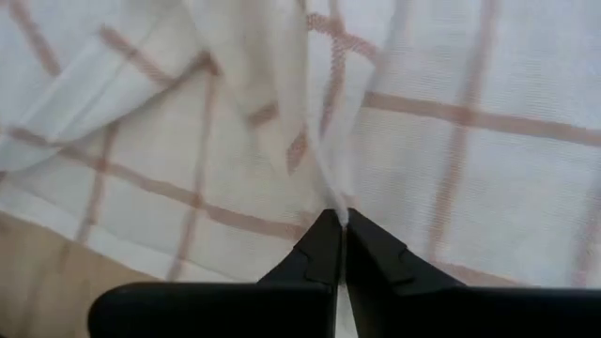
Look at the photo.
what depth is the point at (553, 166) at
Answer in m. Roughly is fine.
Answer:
0.11 m
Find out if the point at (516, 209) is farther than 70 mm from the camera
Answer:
yes
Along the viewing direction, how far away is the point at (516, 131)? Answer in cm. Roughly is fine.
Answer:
12 cm
